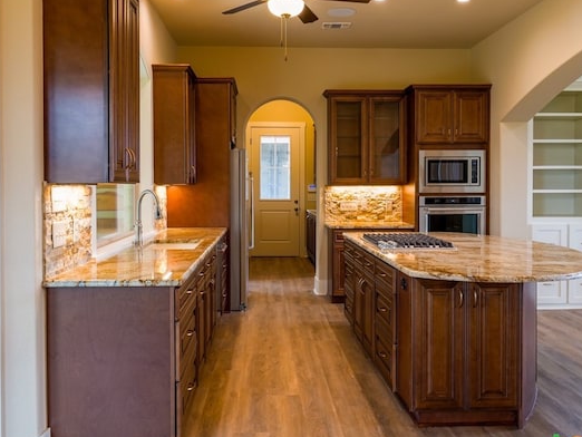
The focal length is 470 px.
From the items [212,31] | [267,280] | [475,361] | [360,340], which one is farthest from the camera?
[267,280]

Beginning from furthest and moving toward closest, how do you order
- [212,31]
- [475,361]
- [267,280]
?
[267,280] → [212,31] → [475,361]

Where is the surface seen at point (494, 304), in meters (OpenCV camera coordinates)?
(1.10, 0.47, 2.58)

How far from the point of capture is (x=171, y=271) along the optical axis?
248cm

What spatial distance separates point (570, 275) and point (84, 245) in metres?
2.60

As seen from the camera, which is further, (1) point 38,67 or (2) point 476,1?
(2) point 476,1

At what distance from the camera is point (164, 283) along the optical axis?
229 cm

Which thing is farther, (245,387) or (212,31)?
(212,31)

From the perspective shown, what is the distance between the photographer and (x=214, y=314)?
3.98 m

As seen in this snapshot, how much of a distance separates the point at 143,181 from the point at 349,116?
273 cm

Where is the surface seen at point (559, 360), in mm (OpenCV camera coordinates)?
(2087, 1104, 3722)

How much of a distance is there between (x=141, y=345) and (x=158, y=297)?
9.7 inches

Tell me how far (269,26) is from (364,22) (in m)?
0.99

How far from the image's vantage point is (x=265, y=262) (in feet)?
28.1

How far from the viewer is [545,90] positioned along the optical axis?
4.45 m

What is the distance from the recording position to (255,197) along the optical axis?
908 cm

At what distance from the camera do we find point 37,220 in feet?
7.14

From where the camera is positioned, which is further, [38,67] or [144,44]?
[144,44]

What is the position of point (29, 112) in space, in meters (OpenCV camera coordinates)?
(-1.18, -0.48, 2.13)

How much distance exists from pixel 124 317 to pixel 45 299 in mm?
373

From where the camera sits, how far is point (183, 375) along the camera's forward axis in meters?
2.52

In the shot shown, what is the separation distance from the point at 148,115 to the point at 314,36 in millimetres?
2221

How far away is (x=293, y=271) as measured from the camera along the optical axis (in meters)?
7.65
